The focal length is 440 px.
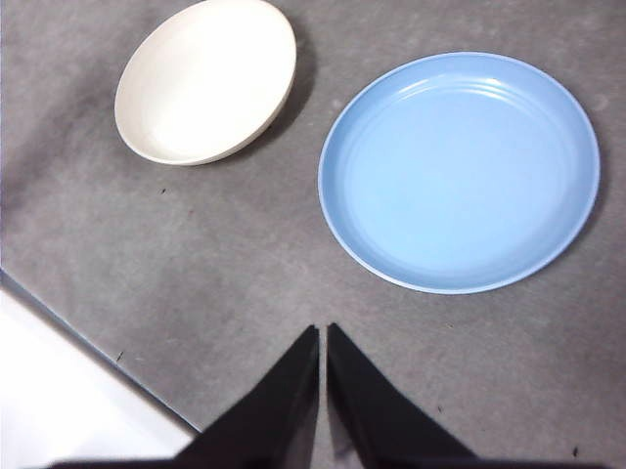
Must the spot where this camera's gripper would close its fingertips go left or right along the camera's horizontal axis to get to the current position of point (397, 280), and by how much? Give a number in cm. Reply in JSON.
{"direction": "right", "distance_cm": 5.4}

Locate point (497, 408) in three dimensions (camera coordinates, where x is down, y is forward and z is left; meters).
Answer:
(0.114, 0.287, -0.114)

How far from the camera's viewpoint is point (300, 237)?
1.221ft

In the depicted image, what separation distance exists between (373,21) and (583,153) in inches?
9.32

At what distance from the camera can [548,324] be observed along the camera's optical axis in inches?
11.67

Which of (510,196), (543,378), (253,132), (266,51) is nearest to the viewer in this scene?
(543,378)

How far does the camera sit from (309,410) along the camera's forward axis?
0.098 meters

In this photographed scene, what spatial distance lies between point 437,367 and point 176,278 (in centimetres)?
23.2

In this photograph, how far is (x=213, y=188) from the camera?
417 mm

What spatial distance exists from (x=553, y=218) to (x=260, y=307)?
0.750ft

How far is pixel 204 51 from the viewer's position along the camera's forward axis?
0.482 m

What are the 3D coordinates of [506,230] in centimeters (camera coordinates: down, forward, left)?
(-0.2, 32.0, -13.4)

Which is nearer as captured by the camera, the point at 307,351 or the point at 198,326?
the point at 307,351

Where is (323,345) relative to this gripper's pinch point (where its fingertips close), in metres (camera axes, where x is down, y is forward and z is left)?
(0.056, 0.211, -0.001)

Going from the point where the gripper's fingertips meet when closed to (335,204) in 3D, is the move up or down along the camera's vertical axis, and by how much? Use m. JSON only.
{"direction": "up", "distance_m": 0.053}

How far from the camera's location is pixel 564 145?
32.4cm

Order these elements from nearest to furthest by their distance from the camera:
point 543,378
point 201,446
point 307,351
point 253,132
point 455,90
point 201,446, point 307,351, point 543,378, point 455,90, point 253,132

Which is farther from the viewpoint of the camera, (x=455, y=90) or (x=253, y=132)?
(x=253, y=132)

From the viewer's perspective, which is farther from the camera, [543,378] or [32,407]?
[32,407]

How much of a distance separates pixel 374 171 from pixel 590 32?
8.33 inches

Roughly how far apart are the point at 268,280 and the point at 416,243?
0.124 m

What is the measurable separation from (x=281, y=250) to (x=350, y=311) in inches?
3.16

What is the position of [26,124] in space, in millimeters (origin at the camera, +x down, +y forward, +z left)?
(-130, 529, 352)

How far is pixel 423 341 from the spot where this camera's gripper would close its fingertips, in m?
0.211

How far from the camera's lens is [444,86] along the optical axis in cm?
37.2

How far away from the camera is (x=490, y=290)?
1.035 feet

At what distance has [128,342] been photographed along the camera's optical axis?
15.12 inches
